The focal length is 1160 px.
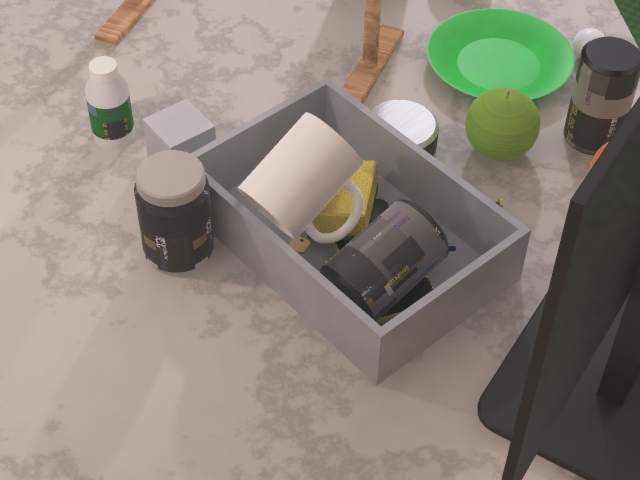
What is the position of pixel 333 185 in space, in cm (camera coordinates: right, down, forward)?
(1.3, -5.3, 112.2)

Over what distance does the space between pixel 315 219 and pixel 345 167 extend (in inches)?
3.06

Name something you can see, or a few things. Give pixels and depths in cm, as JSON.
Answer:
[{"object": "plate", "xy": [500, 52], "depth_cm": 141.8}]

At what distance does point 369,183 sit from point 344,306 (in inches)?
7.28

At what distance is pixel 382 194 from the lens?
125.5 cm

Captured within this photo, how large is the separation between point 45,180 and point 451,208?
44.3cm

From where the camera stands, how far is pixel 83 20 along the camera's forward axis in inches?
57.39

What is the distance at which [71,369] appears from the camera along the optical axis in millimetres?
1099

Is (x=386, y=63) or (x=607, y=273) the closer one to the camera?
(x=607, y=273)

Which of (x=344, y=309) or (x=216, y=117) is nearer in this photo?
(x=344, y=309)

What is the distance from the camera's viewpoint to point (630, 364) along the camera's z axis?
102.0 cm

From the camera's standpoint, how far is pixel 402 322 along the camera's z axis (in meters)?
1.048

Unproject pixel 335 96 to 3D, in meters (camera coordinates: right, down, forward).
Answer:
(0.017, -0.156, 1.264)

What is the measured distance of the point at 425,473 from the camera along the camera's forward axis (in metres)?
1.028

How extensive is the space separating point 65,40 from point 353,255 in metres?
0.551

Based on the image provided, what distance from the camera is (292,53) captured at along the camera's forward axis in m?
1.419

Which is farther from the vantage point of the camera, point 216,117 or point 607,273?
point 216,117

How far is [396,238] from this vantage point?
1093mm
